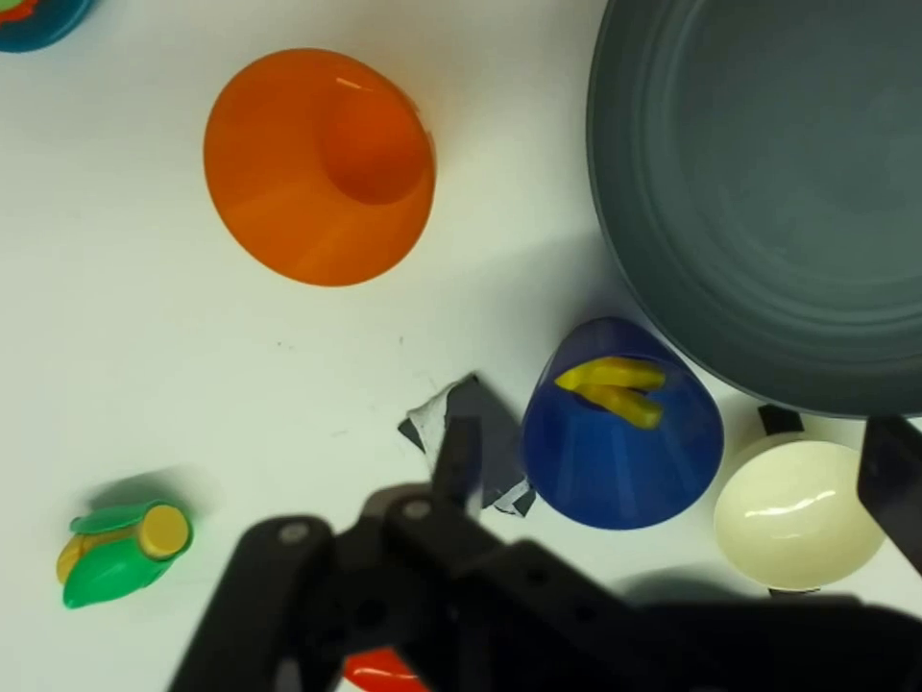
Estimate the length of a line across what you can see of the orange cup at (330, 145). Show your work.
Real span ≈ 8.2 cm
Endpoints: (261, 264), (375, 71)
Apparent span = √((375 − 261)² + (264 − 71)²) = 224 px
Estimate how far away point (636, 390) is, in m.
0.306
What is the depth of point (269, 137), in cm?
27.2
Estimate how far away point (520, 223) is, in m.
0.319
